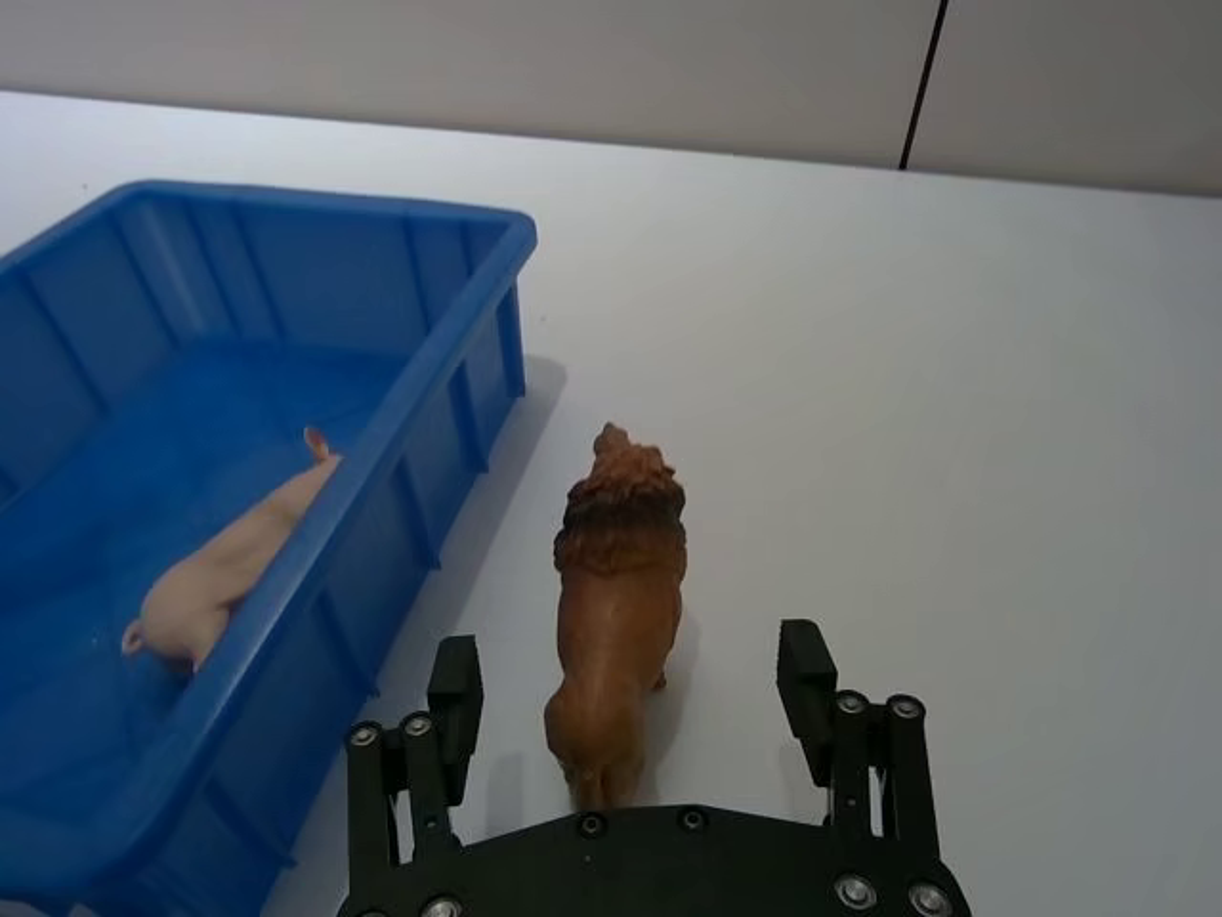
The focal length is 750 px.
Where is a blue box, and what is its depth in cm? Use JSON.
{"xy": [289, 201], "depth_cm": 29.6}
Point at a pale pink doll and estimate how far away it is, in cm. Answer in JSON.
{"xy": [239, 562], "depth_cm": 21.4}
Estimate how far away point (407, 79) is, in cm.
52.2
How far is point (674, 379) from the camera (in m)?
0.326
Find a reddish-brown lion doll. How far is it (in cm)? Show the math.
Location: (615, 595)
Endpoints: (558, 614), (680, 621)
Span in the image = sqrt((680 - 558)^2 + (621 - 614)^2) = 122 px
Actual span ≈ 3.0 cm
Distance from the camera = focal length * actual span / span in the image = 750 * 3.0 / 122 = 18.4 cm
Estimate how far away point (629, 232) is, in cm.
41.9
